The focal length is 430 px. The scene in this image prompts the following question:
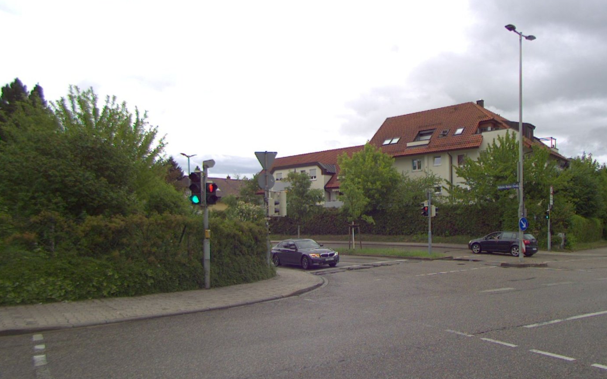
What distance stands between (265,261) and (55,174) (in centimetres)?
739

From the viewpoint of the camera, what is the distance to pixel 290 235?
48005mm

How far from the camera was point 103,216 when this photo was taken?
10.1 meters

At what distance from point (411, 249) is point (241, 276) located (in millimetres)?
14100

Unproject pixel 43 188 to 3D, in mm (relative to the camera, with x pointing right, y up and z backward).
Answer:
(-5806, 8, -9851)

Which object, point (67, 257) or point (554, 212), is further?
point (554, 212)

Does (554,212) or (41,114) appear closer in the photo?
(41,114)

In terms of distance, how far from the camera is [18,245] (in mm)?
9504

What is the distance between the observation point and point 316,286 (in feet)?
38.4

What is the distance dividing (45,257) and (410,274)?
10.8 metres

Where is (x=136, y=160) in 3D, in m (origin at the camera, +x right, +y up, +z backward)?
(-5.16, 0.87, -13.60)

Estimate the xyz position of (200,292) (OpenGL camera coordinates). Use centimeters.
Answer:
(-239, -231, -996)

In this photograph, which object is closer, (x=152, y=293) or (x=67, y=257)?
(x=67, y=257)

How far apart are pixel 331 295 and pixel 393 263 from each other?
32.4 ft

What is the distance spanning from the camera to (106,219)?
951 cm

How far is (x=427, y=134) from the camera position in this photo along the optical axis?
48.1 metres

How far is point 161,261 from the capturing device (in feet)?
34.2

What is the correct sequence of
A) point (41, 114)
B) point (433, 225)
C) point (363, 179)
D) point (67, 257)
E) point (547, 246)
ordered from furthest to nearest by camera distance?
point (363, 179)
point (433, 225)
point (547, 246)
point (41, 114)
point (67, 257)

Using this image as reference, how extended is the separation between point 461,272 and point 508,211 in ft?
62.5

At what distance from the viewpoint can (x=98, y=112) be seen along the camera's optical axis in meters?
14.6

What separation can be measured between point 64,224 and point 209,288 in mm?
3480

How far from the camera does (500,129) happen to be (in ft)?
131

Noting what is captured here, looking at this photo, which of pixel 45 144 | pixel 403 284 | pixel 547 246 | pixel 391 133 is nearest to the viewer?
pixel 45 144
